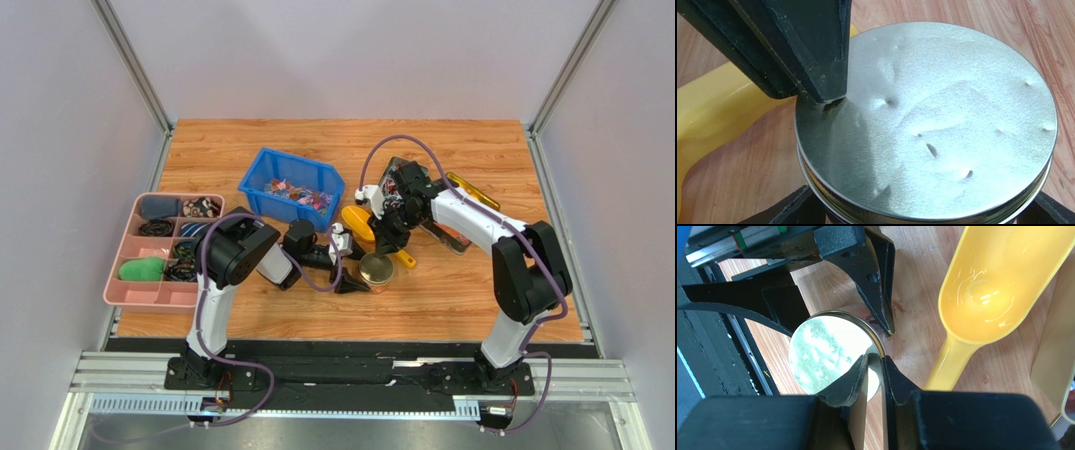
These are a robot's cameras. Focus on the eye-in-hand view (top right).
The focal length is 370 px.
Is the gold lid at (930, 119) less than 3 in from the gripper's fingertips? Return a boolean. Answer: True
